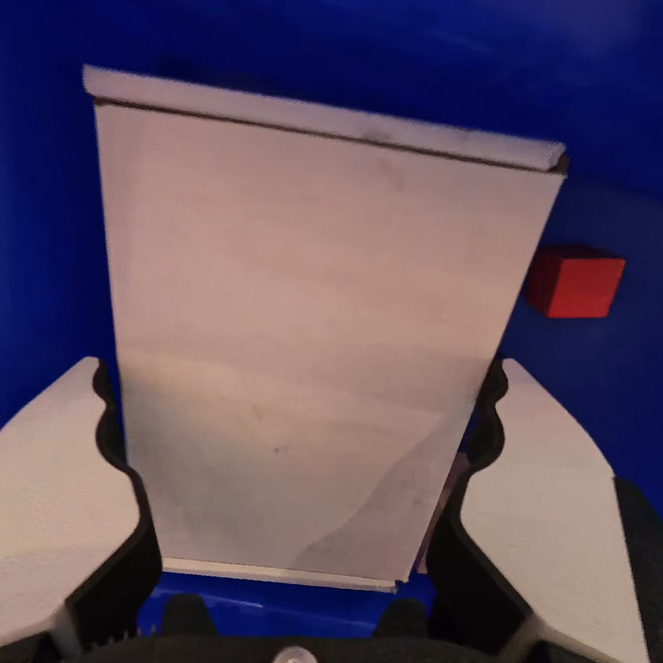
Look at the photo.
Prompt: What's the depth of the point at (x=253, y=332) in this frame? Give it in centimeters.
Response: Approximately 11.4 centimeters.

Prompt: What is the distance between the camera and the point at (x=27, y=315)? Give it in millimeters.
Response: Approximately 99 millimeters.

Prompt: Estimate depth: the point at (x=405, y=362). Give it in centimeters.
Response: Approximately 12.0 centimeters.

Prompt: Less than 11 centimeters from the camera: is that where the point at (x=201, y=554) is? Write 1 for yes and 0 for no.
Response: 0

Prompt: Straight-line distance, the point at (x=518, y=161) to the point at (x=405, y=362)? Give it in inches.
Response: Approximately 2.1 inches.

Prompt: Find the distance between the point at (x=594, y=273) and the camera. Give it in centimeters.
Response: Approximately 14.8 centimeters.

